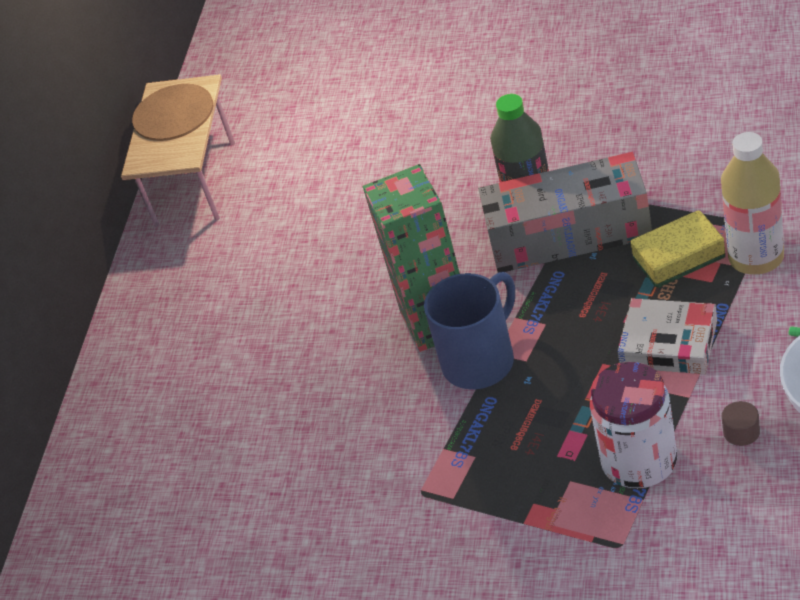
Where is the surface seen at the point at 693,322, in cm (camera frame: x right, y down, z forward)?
(30.8, 2.4, 176.0)

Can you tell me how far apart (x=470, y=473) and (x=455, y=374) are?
0.120m

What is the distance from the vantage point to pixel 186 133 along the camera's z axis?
203.6cm

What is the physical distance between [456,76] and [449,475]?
2.129 ft

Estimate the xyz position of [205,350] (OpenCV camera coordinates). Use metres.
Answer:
(-0.222, 0.058, 1.920)

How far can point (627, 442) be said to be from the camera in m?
1.605

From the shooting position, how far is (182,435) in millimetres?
1837

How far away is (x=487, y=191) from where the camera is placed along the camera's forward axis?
6.233 ft

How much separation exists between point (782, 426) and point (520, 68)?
0.676 m

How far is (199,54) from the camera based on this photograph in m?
2.320

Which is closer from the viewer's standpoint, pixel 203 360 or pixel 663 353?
pixel 663 353

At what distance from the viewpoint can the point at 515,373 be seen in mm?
1799

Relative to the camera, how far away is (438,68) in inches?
86.19

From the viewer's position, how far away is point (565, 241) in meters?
1.883

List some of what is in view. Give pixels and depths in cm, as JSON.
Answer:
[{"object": "box", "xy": [565, 212], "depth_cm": 185.2}, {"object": "bottle", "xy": [752, 208], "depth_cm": 175.5}]

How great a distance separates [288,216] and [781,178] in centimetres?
58.8

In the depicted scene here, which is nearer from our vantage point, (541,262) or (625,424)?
(625,424)
